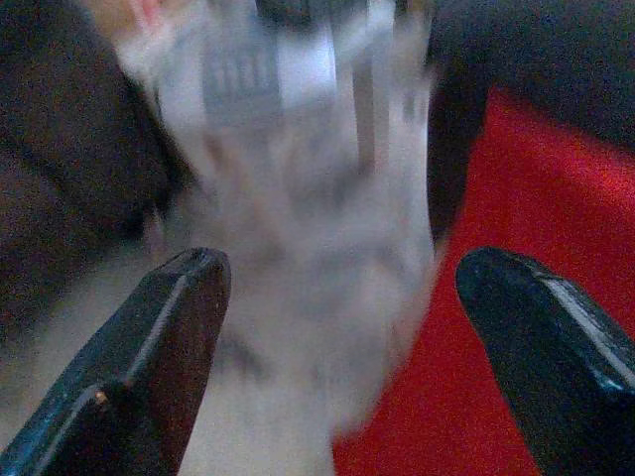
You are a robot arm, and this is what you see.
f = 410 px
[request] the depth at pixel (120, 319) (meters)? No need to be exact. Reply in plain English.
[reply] In this image, the depth of pixel (120, 319) is roughly 0.07 meters.
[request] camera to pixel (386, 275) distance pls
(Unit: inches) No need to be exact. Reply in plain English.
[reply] Measured from the camera, pixel (386, 275) is 31 inches away.
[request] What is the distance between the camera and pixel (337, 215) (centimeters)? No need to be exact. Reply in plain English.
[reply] Relative to the camera, pixel (337, 215) sits at a depth of 87 centimeters.
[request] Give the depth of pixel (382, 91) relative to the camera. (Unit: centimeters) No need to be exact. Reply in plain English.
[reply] Pixel (382, 91) appears at a camera distance of 74 centimeters.
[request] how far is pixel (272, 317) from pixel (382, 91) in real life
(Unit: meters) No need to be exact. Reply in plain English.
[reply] Measured point to point, pixel (382, 91) and pixel (272, 317) are 0.48 meters apart.
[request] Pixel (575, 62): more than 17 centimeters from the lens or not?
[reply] yes
